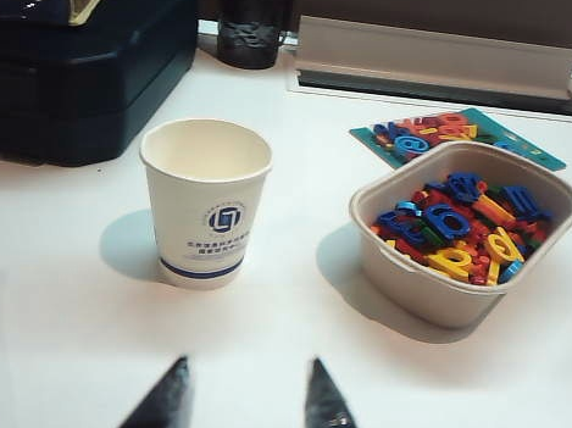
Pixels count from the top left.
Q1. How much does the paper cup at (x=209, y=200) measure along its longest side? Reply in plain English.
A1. The longest measurement of the paper cup at (x=209, y=200) is around 10.1 cm.

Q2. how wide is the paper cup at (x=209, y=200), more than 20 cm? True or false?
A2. False.

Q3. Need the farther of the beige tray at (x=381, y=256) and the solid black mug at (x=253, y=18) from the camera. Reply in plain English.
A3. In this photo, of the beige tray at (x=381, y=256) and the solid black mug at (x=253, y=18), the more distant one is the solid black mug.

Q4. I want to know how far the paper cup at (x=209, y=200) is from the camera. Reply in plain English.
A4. The depth of the paper cup at (x=209, y=200) is 29.3 cm.

